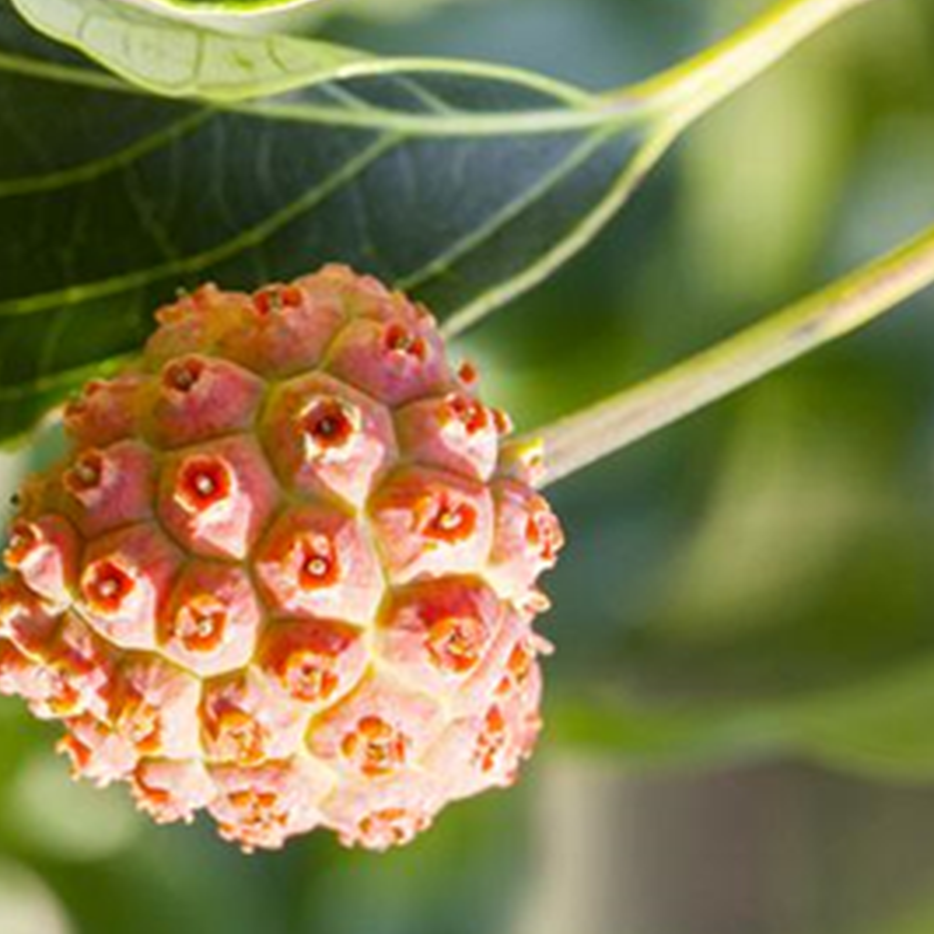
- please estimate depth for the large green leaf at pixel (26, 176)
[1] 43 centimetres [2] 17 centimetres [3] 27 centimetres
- [2]
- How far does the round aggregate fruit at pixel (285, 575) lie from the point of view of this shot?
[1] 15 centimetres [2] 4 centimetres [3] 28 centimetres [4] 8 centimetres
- [1]
